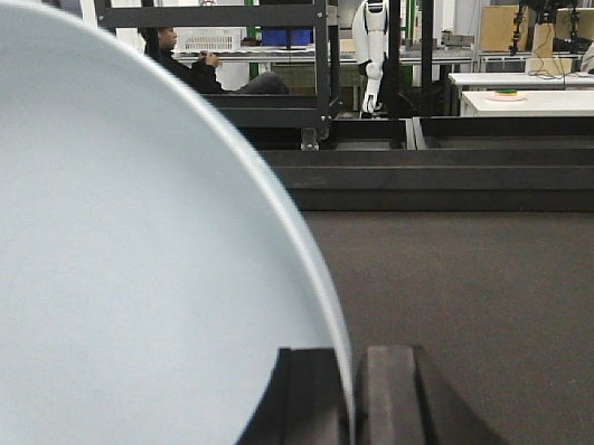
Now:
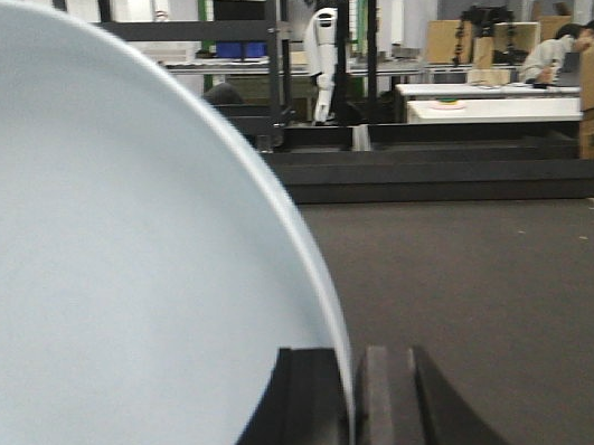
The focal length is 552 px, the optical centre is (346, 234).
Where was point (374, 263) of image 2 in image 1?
[437, 287]
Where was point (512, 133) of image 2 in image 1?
[581, 129]
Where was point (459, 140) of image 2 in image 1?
[520, 135]
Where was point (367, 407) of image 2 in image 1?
on the gripper
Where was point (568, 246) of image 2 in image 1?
out of view
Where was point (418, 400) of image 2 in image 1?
on the gripper
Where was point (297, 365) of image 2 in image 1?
on the gripper
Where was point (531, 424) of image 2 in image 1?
out of view
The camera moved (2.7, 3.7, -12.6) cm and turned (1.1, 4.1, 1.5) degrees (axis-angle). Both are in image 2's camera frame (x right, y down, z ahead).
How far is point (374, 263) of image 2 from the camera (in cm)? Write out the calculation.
Match in image 1: (437, 287)
Lens distortion: small
Without the rotation = (437, 287) rotated by (-1.1, -4.1, -1.5) degrees = (398, 295)
Disparity in y = 295 − 263 = 32 px
Pixels from centre = 295 − 234 = 61 px
Depth = (focal length × move down − pixels from centre × move ahead) / disparity = (552 × 3.7 − 61 × (-12.6)) / 32 = (2042.4 − (-768.6)) / 32 = 2811 / 32 = 87.8 cm
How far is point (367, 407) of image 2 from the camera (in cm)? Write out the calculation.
Match in image 1: it moves with the camera, so can't triangulate
Estimated depth ≈ 9.1 cm
